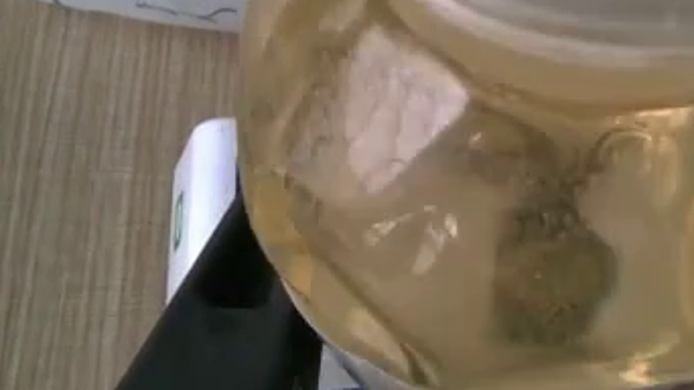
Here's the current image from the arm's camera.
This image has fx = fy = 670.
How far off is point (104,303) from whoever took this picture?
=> I'd estimate 215 millimeters.
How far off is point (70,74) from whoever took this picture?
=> I'd estimate 233 millimeters.
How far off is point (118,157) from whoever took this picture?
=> I'd estimate 229 millimeters.
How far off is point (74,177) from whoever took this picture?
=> I'd estimate 223 millimeters.
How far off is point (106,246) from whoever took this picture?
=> I'd estimate 220 millimeters.
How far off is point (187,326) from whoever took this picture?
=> I'd estimate 86 millimeters.
